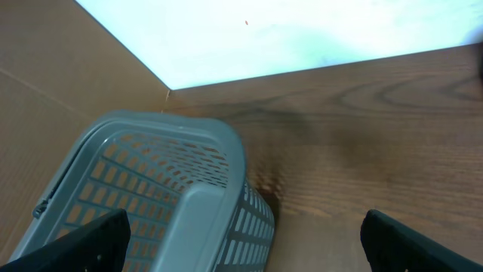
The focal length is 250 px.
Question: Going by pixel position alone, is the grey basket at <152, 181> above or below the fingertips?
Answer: In the photo, the grey basket at <152, 181> is above the fingertips.

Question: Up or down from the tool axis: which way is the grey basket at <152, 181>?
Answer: Move the gripper down.

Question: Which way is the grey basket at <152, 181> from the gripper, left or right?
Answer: Should be left.

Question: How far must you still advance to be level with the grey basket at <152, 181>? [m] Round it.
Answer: About 0.32 meters.

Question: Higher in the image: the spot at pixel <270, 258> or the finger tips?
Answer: The finger tips are higher in the image.

